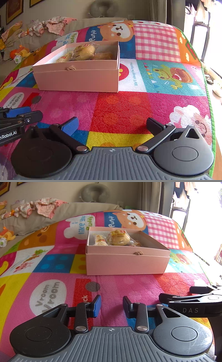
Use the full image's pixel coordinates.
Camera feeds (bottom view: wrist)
[request] How far into the scene is the spot at (192, 224), counting from the camera? Answer in inches. Leave out the unit.
[reply] 73.0
[request] the snacks located at (120, 238) further from lens than the spot at (142, 208)
[reply] Nope.
[request] What's the camera's distance to the spot at (23, 284)? Answer in inches. Leave out the unit.
[reply] 6.3
[request] Depth of the spot at (198, 277) from the viewer? Answer in inches. Leave out the unit.
[reply] 10.3
[request] When you look at this photo, can you tell me which of the two, the spot at (193, 305) or the spot at (69, 243), is positioned farther away from the camera that took it?
[reply] spot at (69, 243)
[request] How far off is the spot at (176, 298) from whoever took this picture? Answer in inches. Leave out the unit.
[reply] 5.0
[request] what's the real distance the snacks located at (120, 238) to the spot at (198, 277)
Answer in inches. Leave out the unit.
[reply] 11.5
[request] Can you measure the spot at (142, 208) to the spot at (193, 305)? Answer in inches. Leave out the unit.
[reply] 40.6
